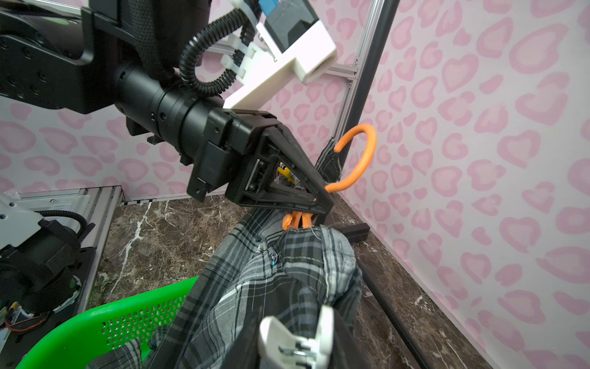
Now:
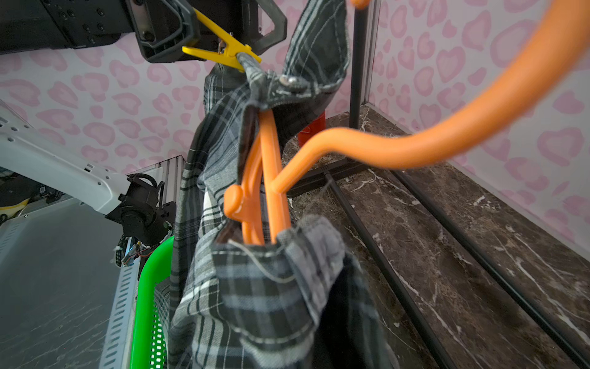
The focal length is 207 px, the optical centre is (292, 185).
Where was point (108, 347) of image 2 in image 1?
out of view
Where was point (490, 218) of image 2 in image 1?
[428, 320]
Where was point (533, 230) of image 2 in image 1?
[459, 337]
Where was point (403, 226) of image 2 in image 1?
[358, 320]
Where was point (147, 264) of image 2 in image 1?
[25, 361]
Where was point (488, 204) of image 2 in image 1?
[425, 305]
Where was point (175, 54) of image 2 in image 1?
moved
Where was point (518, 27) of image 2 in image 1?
[450, 169]
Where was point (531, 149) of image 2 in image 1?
[456, 262]
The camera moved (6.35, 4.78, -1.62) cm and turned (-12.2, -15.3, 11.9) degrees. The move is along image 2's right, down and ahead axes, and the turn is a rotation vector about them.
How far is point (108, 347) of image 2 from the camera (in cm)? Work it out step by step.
In image 1: out of view, so can't triangulate
Depth by eye ≈ 36.9 cm
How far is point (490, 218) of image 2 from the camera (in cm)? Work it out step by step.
In image 1: (428, 320)
Lens distortion: small, but non-square pixels can throw off triangulation
Depth by eye ≈ 42.7 cm
